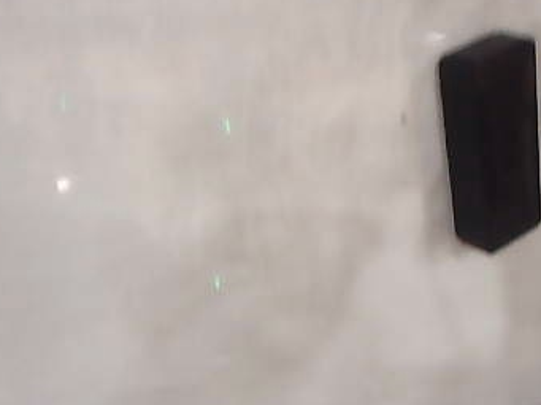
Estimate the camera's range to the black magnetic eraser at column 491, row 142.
16.2 inches
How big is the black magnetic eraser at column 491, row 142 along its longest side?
5.3 inches
